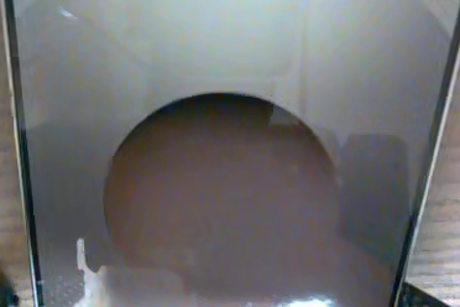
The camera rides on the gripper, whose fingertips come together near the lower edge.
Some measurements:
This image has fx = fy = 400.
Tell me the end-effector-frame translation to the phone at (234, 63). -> right by 0.9 cm, then up by 5.5 cm, then forward by 0.8 cm
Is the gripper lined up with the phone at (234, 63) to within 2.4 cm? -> no
